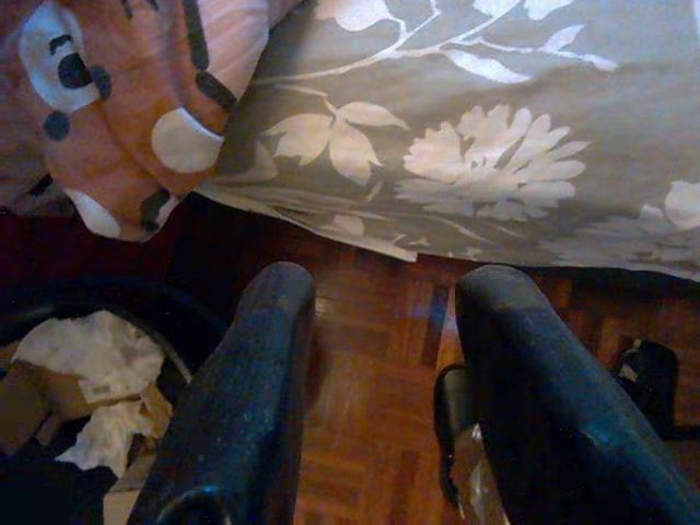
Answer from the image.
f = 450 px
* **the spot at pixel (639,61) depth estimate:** 229 mm
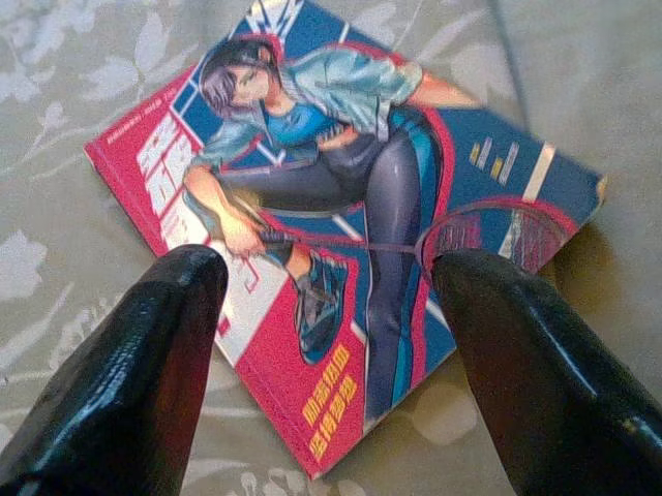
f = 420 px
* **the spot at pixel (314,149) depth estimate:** 180 mm
